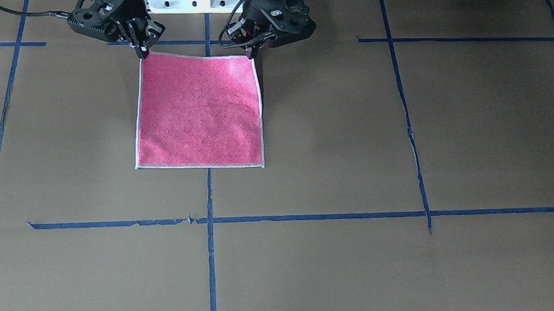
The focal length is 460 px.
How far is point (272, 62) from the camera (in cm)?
98.0
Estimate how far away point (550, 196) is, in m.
0.88
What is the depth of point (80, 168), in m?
0.86
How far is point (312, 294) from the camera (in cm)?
78.5
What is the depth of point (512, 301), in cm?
79.7
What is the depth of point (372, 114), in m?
0.94
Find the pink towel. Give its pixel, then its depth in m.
(193, 112), 0.918 m
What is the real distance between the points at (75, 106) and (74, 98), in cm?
1.6
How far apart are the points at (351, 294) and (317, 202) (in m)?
0.17
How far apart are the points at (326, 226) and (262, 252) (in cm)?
12.8
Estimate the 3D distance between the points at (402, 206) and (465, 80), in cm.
33.5
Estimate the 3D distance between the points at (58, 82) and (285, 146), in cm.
47.4
